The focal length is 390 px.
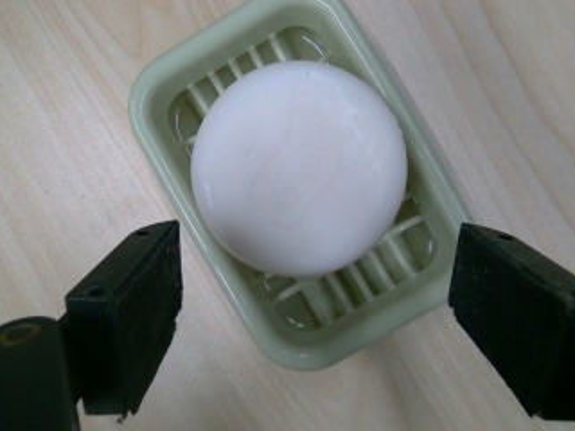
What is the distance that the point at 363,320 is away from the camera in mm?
137

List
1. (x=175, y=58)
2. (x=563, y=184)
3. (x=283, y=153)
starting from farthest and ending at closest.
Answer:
(x=563, y=184) > (x=175, y=58) > (x=283, y=153)

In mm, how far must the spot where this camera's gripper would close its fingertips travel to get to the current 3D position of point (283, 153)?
25

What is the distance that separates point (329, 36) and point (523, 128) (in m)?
0.090

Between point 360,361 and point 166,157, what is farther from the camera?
point 360,361

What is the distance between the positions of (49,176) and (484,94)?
0.619 feet

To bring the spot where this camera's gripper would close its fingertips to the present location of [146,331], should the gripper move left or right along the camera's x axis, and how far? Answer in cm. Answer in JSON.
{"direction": "left", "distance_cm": 3.3}

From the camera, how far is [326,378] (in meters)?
0.168

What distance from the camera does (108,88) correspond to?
6.58 inches

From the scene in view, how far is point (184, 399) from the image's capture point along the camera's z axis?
170 mm

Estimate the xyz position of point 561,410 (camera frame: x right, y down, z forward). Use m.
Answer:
(0.047, 0.034, 0.068)

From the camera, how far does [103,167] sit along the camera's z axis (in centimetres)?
16.8

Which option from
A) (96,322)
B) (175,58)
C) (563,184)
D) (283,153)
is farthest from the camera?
(563,184)

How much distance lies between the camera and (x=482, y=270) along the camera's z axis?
0.280ft

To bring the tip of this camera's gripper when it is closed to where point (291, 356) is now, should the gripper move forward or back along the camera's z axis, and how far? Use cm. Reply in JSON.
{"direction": "forward", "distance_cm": 2.2}

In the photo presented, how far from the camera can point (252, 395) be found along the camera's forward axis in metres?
0.169

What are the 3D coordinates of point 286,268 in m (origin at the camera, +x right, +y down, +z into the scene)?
(0.000, 0.016, 0.116)

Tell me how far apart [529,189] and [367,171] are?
9.3 cm

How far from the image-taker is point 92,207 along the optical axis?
0.553ft

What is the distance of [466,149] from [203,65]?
0.110 m

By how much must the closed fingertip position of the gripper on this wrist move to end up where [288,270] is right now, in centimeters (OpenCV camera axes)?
(-0.6, 1.0, 0.3)

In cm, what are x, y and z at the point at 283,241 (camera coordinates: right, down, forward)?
(-0.1, 0.7, 11.3)

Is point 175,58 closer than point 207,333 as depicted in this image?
Yes

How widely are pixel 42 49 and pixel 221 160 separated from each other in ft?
0.391

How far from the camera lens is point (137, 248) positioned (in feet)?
0.265
